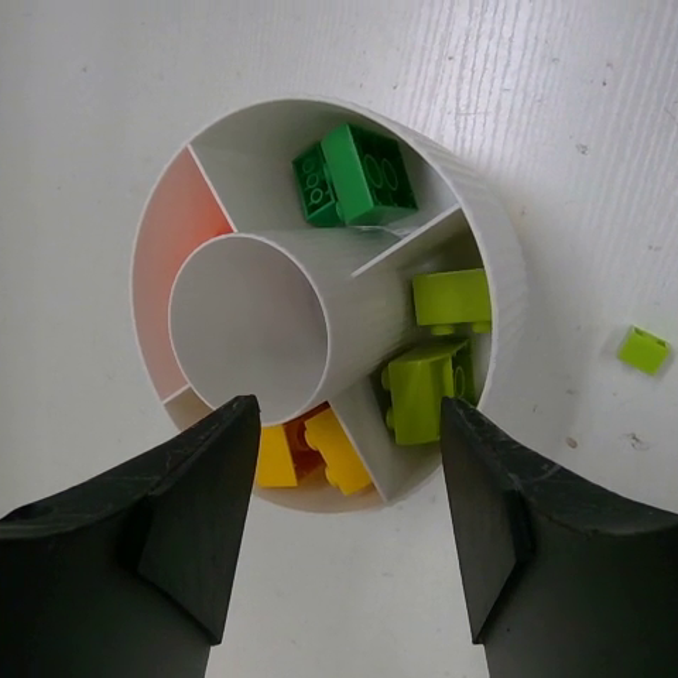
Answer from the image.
### If y increases upward from the bottom of the image, is the y of the tiny green lego at (643, 352) minus the y of the small green brick at (321, 208) positive or negative? Format: JSON
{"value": "negative"}

### To get farther from the tiny green lego at (643, 352), which way should the gripper slide sideways in the camera's view, left or right? Format: JSON
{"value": "left"}

### Sweeping the small green brick at (321, 208) farther from the tiny green lego at (643, 352): fingers go on which side of the small green brick at (321, 208), right or left, in the camera view? Format: JSON
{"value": "right"}

